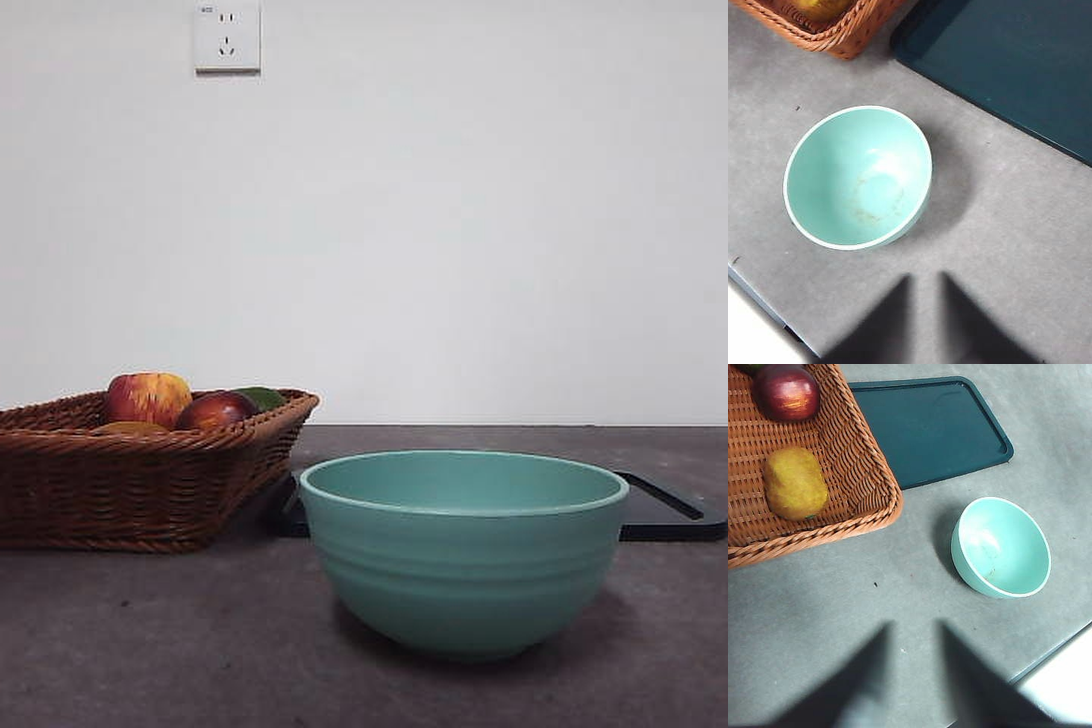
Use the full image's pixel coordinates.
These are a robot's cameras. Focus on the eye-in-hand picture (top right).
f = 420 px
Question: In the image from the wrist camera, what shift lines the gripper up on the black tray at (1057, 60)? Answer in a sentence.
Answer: Aligning the claw with the black tray at (1057, 60) in the gripper's frame takes 120 mm right and 39 mm up.

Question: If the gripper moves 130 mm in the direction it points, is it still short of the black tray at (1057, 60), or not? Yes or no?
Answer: yes

